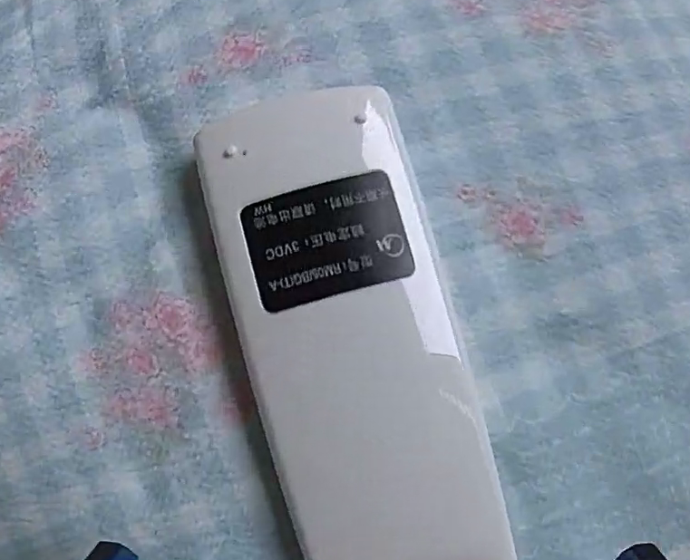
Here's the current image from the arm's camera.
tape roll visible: False
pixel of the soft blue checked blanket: (645, 91)
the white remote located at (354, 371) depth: 0.133 meters
